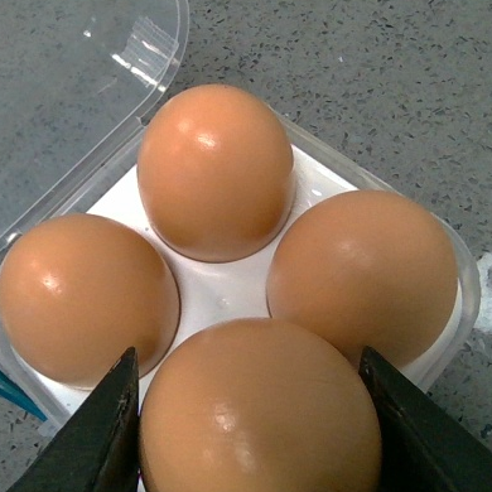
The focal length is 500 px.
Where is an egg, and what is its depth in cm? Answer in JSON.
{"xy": [259, 440], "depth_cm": 6.8}
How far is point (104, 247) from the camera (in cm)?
11.0
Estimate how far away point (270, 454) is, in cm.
6.8
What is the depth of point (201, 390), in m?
0.074
